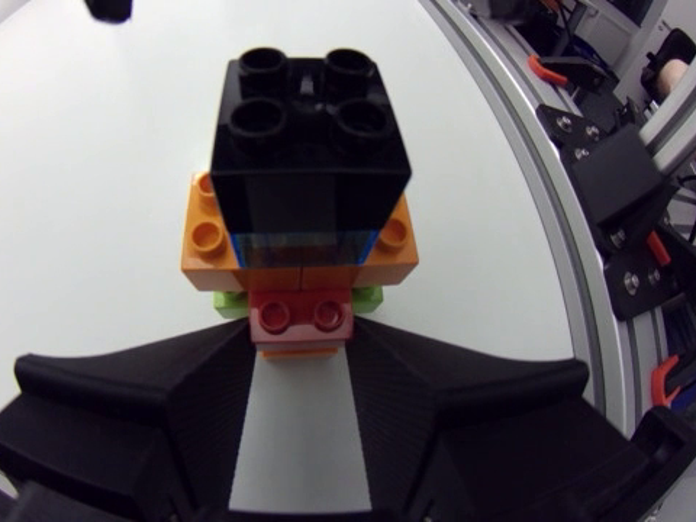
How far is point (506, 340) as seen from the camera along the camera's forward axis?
16.8cm

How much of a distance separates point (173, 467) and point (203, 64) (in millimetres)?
274

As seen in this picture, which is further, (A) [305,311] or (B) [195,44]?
(B) [195,44]

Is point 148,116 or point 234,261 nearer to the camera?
point 234,261

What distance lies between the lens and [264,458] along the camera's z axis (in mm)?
126

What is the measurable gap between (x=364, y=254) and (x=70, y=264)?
0.559 feet

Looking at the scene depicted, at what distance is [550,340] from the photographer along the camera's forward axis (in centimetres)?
17.3

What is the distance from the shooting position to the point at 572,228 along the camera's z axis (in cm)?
17.4

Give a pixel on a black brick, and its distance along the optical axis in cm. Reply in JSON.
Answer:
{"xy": [311, 138], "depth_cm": 5.0}

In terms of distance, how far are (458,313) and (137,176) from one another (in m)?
0.204

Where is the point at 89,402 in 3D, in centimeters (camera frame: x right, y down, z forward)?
(-3.6, 2.1, 3.3)

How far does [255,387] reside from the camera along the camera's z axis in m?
0.138

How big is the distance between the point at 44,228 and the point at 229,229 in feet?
0.608

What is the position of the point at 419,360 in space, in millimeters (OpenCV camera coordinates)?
(14, 19, 59)

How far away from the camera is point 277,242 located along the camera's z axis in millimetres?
66

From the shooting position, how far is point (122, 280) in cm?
14.2

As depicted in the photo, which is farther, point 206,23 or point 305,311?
point 206,23

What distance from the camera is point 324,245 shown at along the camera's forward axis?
0.229ft
